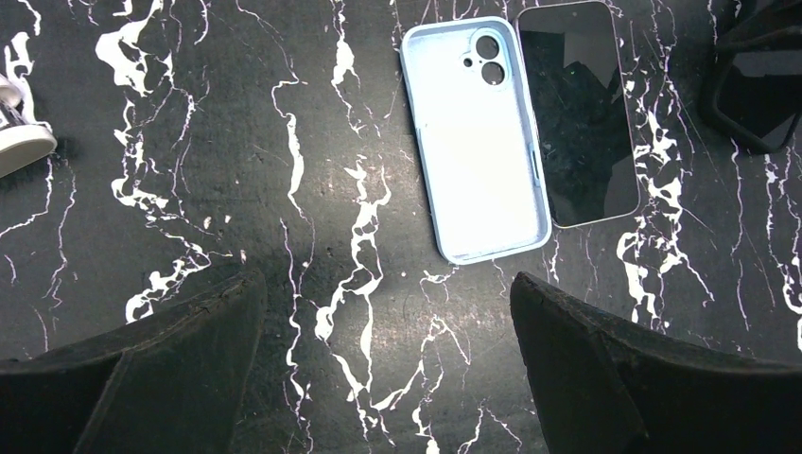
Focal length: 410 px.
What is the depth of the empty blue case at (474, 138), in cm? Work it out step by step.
Real size ≈ 8.0 cm
Edges: (418, 150), (536, 127)
Apparent size = √((536 − 418)² + (150 − 127)²) = 120 px
Distance = focal length × real size / apparent size = 410 × 8.0 / 120 = 27.3 cm
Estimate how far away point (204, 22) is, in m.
0.239
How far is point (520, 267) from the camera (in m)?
0.274
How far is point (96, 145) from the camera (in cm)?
23.0
